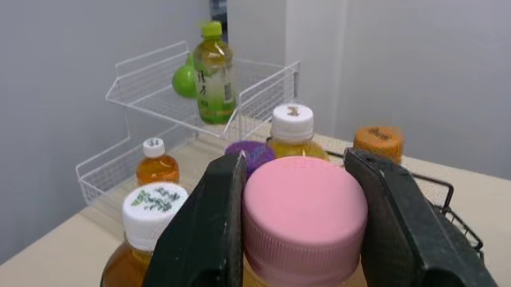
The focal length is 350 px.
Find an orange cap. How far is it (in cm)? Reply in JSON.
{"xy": [391, 135], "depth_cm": 23.3}
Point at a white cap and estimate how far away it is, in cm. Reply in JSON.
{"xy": [152, 205], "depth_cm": 16.3}
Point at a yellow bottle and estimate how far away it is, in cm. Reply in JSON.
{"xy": [293, 119], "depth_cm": 25.7}
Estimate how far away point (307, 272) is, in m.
0.07
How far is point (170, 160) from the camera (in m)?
0.51
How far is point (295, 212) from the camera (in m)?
0.08
